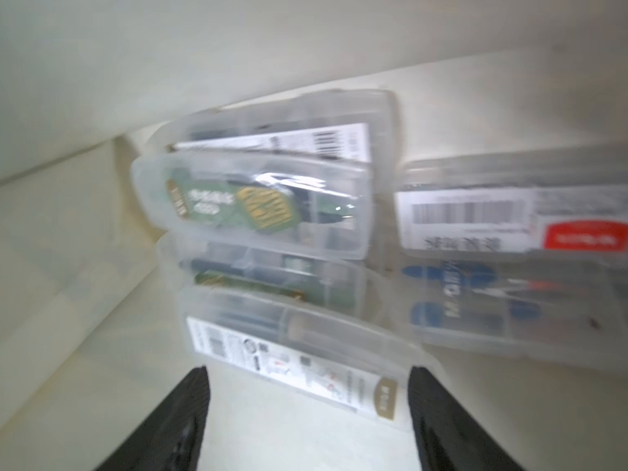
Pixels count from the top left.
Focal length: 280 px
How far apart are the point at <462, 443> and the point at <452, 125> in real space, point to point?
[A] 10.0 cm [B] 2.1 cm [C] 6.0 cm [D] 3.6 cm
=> [A]
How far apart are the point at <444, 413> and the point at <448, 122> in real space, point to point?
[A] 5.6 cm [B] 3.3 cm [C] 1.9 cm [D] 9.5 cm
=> [D]
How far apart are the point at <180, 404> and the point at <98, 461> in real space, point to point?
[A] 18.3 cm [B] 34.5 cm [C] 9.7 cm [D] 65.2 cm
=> [C]
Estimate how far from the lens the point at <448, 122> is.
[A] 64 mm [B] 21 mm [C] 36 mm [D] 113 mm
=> [D]
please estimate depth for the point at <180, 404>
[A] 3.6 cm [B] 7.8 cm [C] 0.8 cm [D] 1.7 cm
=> [B]
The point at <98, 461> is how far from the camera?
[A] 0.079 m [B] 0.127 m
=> [B]
